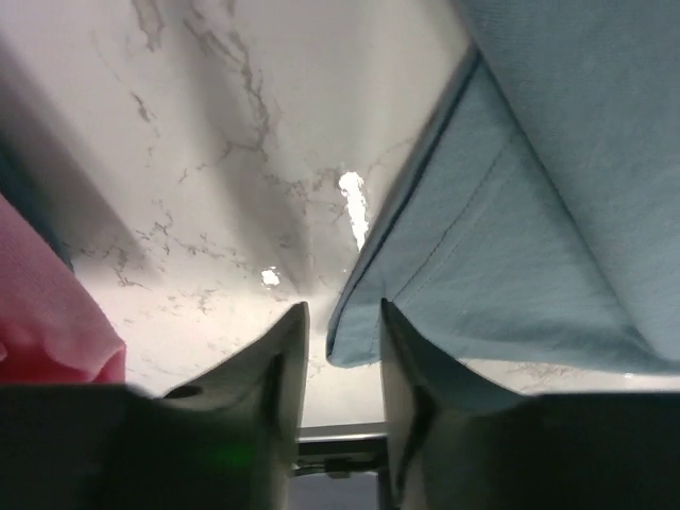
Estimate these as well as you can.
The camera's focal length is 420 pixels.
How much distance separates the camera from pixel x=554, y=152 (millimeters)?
99 mm.
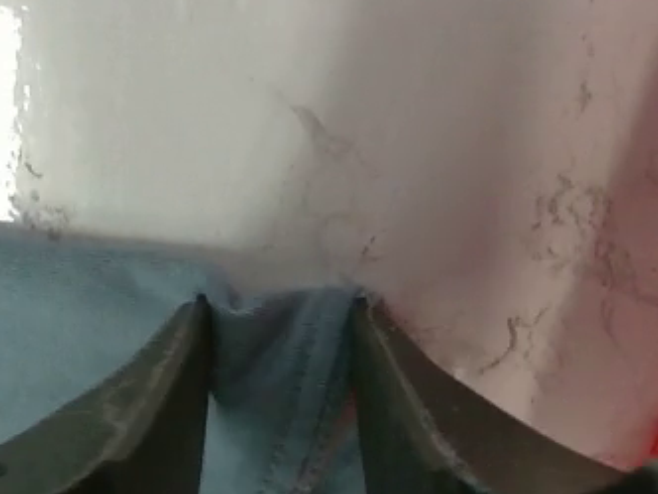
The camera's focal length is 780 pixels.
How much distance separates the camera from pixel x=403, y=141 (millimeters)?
144 mm.
